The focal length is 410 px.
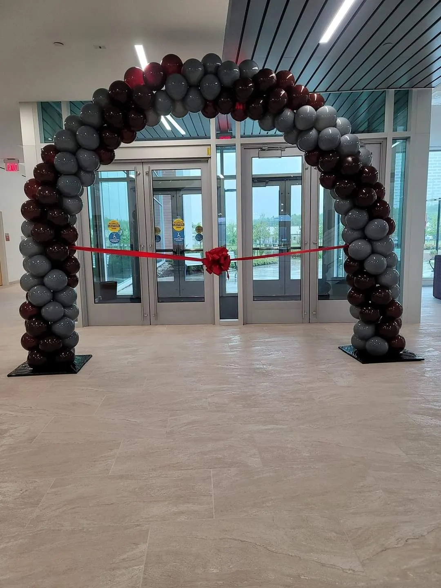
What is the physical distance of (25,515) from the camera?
2.04 metres

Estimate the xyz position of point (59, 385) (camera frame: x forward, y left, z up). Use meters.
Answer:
(3.88, 1.52, -0.86)

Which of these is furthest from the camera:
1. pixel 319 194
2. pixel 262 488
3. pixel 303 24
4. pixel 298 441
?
pixel 319 194

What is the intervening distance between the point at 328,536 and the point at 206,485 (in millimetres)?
692

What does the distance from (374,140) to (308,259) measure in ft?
6.43

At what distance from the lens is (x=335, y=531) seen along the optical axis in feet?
6.15

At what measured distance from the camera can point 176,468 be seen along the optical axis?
2.43 metres

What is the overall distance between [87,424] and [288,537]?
1.76m

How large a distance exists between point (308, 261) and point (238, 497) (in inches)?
183

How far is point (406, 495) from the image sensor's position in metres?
2.13

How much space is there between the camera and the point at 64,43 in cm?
423

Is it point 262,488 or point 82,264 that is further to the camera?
point 82,264

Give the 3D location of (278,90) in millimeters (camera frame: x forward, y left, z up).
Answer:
(3904, -550, 1923)

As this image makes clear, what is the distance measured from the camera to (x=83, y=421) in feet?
10.1

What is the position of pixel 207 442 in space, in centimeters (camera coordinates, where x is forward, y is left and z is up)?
(274, 9, -98)

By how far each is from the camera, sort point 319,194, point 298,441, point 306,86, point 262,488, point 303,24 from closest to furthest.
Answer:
1. point 262,488
2. point 298,441
3. point 303,24
4. point 306,86
5. point 319,194

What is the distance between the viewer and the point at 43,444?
275 cm

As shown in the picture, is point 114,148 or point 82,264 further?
point 82,264

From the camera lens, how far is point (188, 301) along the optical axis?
651 cm

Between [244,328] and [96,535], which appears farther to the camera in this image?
[244,328]

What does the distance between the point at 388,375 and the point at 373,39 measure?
10.5 feet

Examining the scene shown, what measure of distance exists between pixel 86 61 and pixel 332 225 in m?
3.96

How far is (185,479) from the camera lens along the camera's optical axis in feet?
7.59
